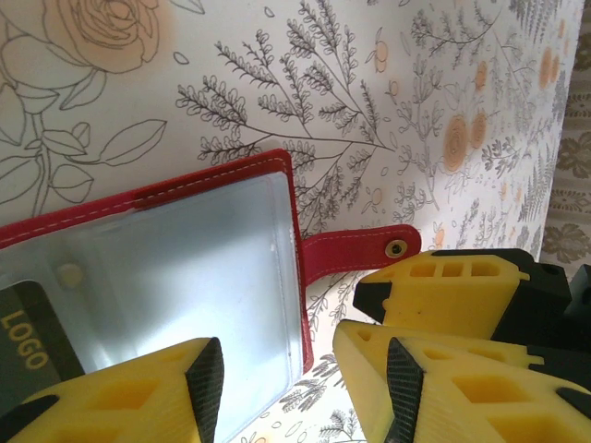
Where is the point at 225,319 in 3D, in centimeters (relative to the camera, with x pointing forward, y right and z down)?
(12.3, -2.5, 3.3)

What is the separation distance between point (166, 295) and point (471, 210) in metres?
0.26

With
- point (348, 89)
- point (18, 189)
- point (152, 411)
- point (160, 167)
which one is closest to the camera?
point (152, 411)

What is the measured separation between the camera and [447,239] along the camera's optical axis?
0.879 ft

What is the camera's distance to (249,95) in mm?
121

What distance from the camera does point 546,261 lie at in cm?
58.8

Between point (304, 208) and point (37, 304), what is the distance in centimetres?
9.6

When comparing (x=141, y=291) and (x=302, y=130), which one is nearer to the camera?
(x=141, y=291)

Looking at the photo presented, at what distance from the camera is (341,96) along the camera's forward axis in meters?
0.15

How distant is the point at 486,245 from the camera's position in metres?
0.34

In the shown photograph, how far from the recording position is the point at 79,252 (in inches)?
3.49

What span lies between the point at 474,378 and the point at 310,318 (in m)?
0.10

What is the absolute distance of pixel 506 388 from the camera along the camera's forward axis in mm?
67

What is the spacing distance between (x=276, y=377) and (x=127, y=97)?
11.8 centimetres

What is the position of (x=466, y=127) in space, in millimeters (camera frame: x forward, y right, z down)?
(254, 120, -67)

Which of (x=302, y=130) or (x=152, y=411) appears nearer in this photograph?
(x=152, y=411)

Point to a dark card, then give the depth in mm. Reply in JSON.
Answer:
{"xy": [23, 341], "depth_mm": 82}

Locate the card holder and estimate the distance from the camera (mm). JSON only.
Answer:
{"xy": [186, 269], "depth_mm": 109}

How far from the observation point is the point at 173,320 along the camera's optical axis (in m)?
0.11
